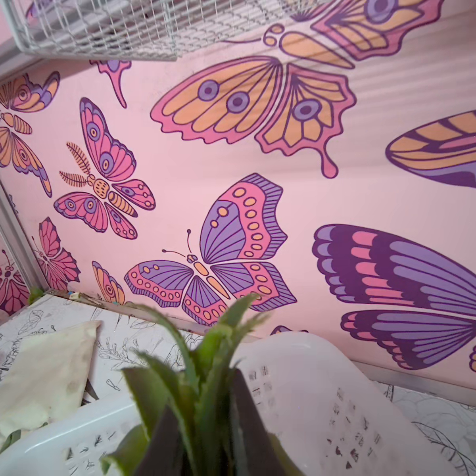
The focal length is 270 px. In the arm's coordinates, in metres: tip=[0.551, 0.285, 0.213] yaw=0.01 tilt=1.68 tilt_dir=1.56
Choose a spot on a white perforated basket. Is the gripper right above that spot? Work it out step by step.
White perforated basket: pixel (343, 432)
Going straight down, the gripper lands at: (210, 386)
Error right in the image ≈ 0.074 m
Error up in the image ≈ 0.062 m (measured parallel to the ground, though from here the point appears below the landing spot)
Image right, in the arm's axes = (cos(yaw), sin(yaw)) = (cos(0.01), sin(0.01)) = (1.000, 0.010)
Image up, in the arm's axes = (-sin(yaw), cos(yaw)) = (-0.010, 1.000)
Move = error right * image right + error up * image up = 0.074 * (1.000, 0.010) + 0.062 * (-0.010, 1.000) = (0.073, 0.063) m
Target = tip + move = (0.551, 0.285) + (0.073, 0.063) = (0.624, 0.348) m
Distance to move = sqrt(0.073^2 + 0.063^2) = 0.096 m
Lined up (within 0.02 m)? 0.096 >= 0.02, so no
